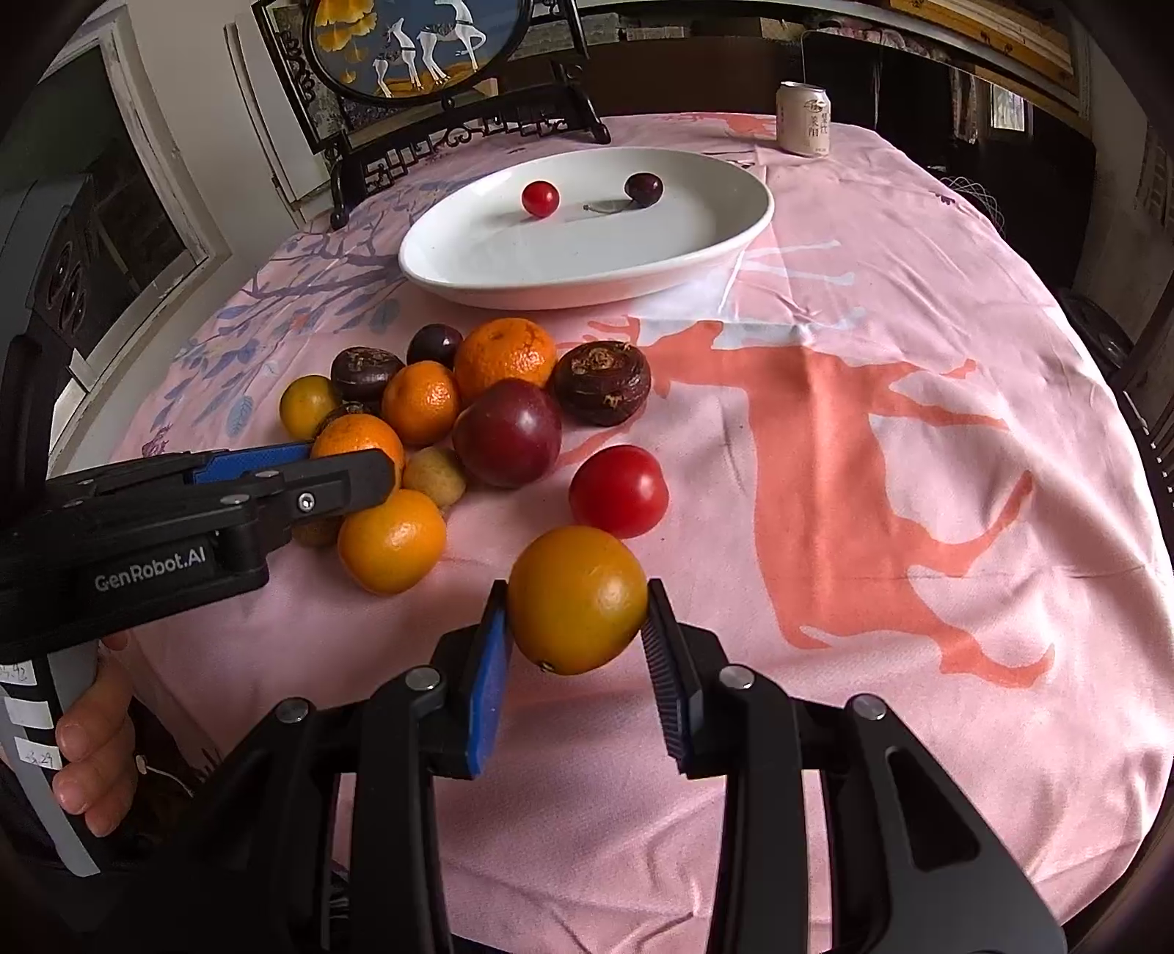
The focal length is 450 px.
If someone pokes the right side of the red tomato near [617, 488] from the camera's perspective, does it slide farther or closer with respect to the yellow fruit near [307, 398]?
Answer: Closer.
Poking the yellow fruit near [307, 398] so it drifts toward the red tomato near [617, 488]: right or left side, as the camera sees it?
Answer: Left.
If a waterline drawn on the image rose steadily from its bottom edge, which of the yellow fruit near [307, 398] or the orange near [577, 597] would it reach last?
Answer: The yellow fruit.
